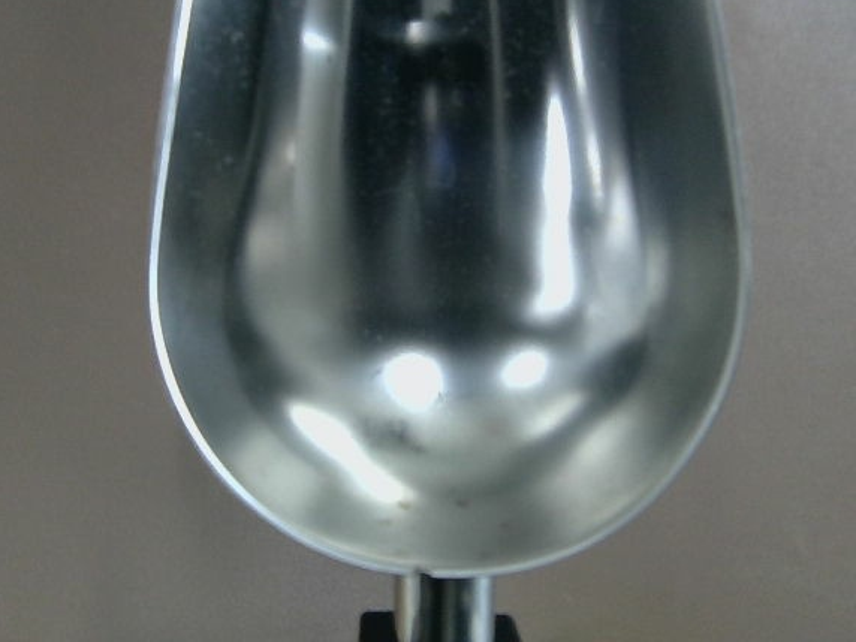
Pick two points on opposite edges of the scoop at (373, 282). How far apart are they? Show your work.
Physical size ≈ 11.1 cm
Endpoints: (150, 282), (746, 282)
Apparent size = 746 − 150 = 596 px
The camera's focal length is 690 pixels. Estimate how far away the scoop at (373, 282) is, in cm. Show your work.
Distance = focal length × physical size / apparent size = 690 × 11.1 / 596 = 12.9 cm
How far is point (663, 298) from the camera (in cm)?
12.2
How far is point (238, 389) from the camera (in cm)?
10.9
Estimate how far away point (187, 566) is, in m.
0.252
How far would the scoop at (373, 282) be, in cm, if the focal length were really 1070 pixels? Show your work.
Distance = focal length × physical size / apparent size = 1070 × 11.1 / 596 = 19.9 cm
